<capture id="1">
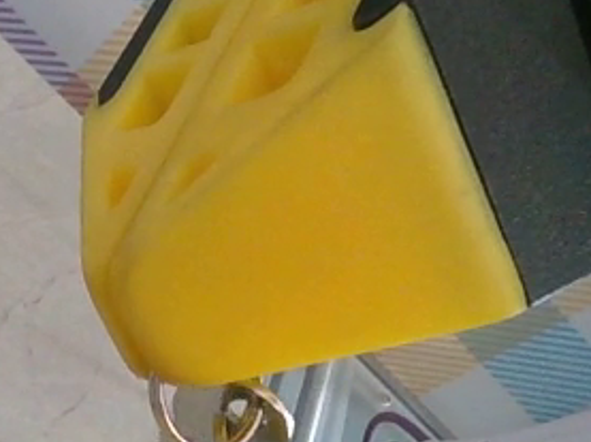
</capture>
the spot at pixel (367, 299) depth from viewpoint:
8.1 cm
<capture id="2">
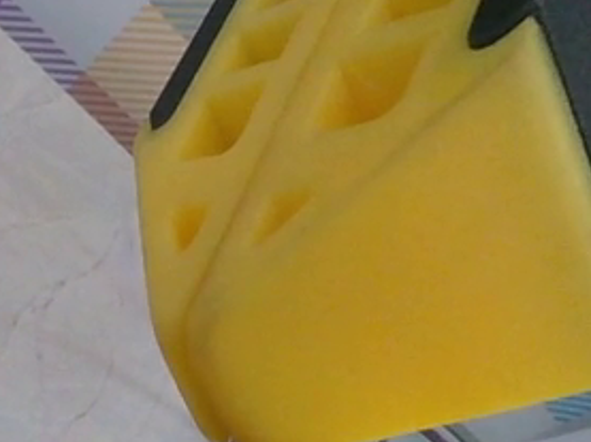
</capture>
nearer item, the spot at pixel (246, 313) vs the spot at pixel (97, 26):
the spot at pixel (246, 313)
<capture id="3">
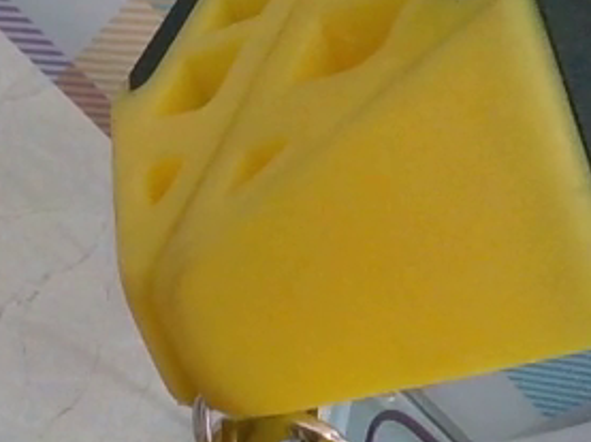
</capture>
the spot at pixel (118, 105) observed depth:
9.2 cm
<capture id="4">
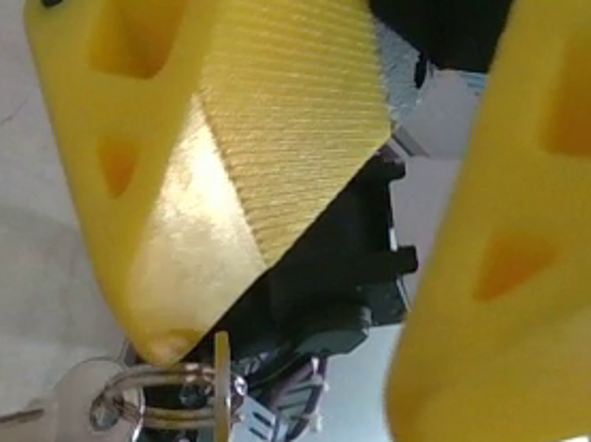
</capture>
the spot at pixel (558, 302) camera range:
5.9 cm
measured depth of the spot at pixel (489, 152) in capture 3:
6.7 cm
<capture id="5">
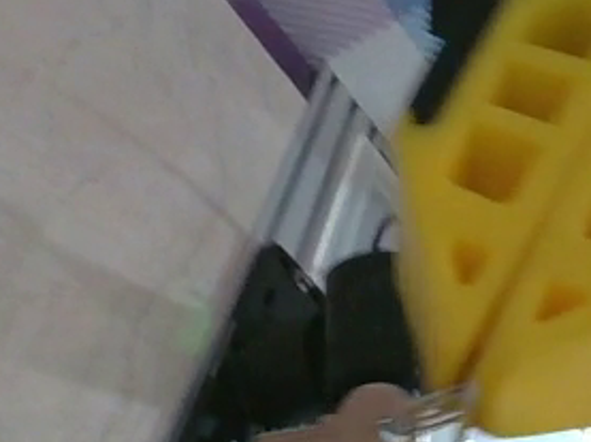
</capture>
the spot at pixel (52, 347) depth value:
41.6 cm
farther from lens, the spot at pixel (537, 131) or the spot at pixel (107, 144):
the spot at pixel (107, 144)
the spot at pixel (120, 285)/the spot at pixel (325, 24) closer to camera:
the spot at pixel (120, 285)
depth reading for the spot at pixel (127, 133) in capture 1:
9.7 cm
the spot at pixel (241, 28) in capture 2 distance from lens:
9.9 cm
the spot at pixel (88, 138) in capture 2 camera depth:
63.0 cm
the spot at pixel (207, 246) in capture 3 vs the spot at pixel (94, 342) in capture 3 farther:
the spot at pixel (94, 342) in capture 3
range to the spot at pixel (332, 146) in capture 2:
7.3 cm
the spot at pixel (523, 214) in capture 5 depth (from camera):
11.1 cm
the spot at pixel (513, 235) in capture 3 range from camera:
6.9 cm
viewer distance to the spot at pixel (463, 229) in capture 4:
6.4 cm
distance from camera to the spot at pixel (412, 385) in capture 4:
6.2 cm
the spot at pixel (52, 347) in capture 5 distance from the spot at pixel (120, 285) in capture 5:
6.1 cm
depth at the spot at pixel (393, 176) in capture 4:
41.7 cm
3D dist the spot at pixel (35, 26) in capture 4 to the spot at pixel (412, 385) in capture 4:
5.5 cm
